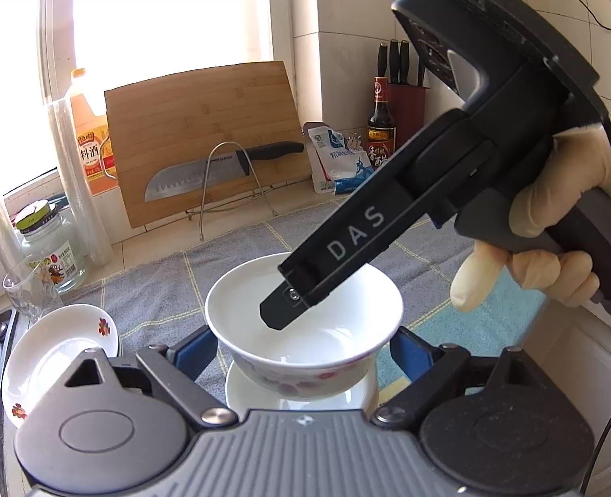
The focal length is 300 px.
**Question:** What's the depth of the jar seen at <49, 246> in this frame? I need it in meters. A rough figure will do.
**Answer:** approximately 0.33 meters

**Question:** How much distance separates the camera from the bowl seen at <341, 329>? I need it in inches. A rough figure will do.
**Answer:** approximately 7 inches

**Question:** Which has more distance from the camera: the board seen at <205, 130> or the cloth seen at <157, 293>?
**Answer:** the board

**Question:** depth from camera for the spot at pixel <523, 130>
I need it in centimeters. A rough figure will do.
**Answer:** approximately 7 centimeters

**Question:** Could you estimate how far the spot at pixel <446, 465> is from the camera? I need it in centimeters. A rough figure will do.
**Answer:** approximately 4 centimeters

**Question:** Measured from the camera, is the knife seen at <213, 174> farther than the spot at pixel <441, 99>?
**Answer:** no

